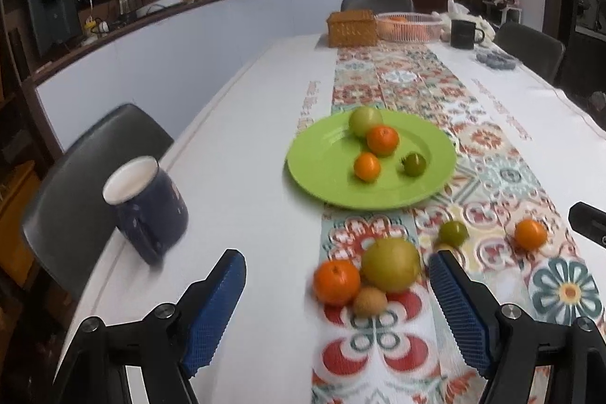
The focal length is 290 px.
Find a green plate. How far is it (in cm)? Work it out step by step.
Pixel: (321, 156)
Opposite edges: (287, 163), (455, 157)
Size in pixels = sqrt((455 - 287)^2 + (163 - 157)^2) = 168 px
Physical size: about 21.6 cm
Distance from the camera = focal length * physical size / size in pixels = 290 * 21.6 / 168 = 37.3 cm
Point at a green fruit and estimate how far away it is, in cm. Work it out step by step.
Pixel: (391, 264)
Opposite edges: (361, 265), (420, 265)
Size in pixels = 420 - 361 = 59 px
Physical size: about 4.8 cm
Distance from the camera = focal length * physical size / size in pixels = 290 * 4.8 / 59 = 23.6 cm
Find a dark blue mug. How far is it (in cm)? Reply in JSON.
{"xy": [147, 203], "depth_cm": 25.1}
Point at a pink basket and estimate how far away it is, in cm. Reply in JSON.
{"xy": [409, 27], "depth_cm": 85.4}
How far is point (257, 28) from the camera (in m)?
1.78
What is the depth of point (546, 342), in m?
0.06
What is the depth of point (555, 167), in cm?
34.6
